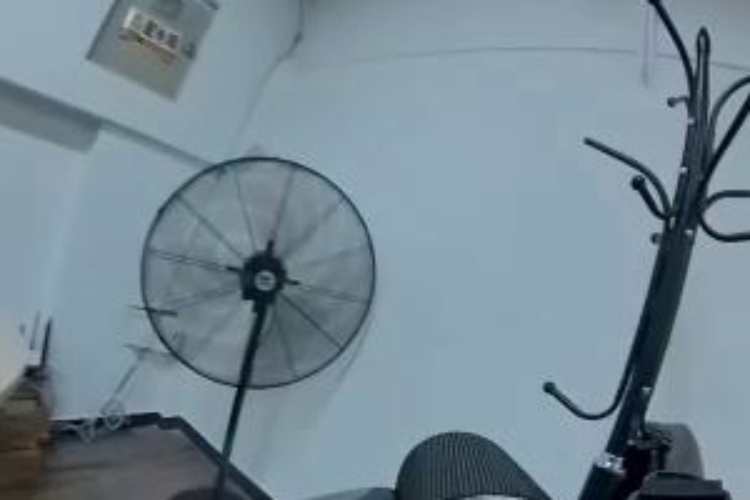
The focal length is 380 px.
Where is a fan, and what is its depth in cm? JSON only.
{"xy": [256, 258], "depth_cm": 134.4}
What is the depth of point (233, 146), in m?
2.071
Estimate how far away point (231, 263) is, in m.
1.334
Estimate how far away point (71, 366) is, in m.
1.646
